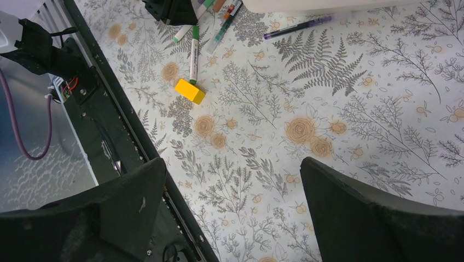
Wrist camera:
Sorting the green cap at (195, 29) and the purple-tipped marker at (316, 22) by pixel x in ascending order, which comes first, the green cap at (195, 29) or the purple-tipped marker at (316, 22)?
the green cap
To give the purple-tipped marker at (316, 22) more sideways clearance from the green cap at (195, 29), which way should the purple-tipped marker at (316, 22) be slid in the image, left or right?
right
